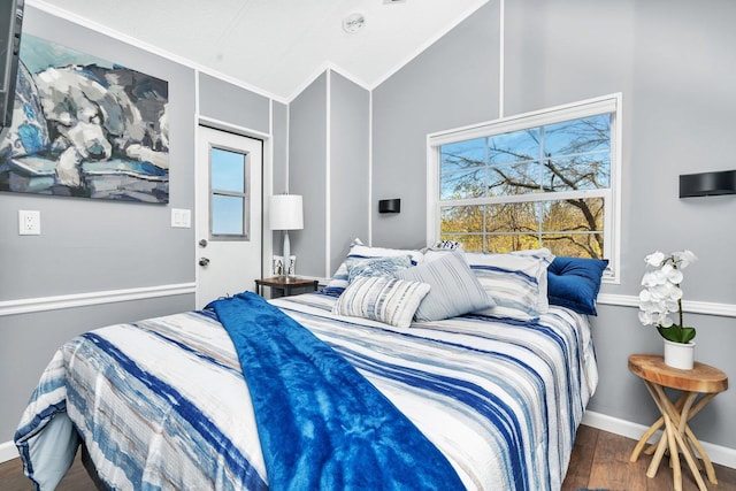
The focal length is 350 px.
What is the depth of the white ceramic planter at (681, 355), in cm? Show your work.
Opposite edges: (663, 355), (693, 355)
Real size: about 14.9 cm
Size in the image = 693 - 663 = 30 px
Depth = focal length * real size / size in the image = 350 * 14.9 / 30 = 173.8 cm
